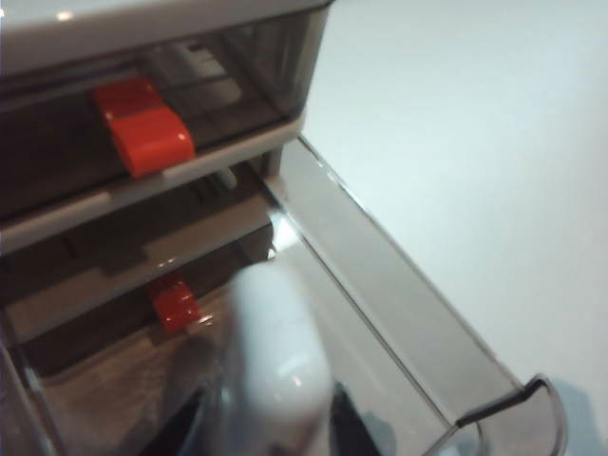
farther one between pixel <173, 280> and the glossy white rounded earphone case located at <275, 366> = pixel <173, 280>
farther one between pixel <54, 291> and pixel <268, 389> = pixel <54, 291>
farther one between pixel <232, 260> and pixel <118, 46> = pixel <232, 260>
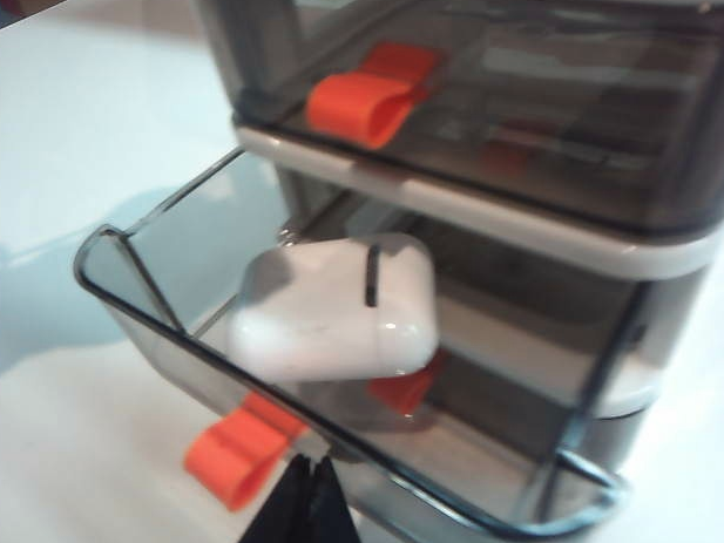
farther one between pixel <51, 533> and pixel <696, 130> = pixel <51, 533>
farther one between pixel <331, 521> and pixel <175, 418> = pixel <175, 418>
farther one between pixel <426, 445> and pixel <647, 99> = pixel <426, 445>
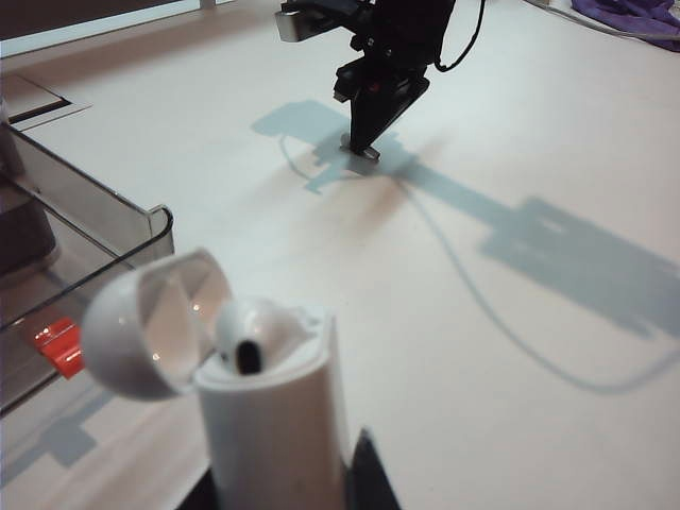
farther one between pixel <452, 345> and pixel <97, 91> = pixel <97, 91>
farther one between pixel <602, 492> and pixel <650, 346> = pixel <650, 346>
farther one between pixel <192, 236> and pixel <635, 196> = pixel <635, 196>
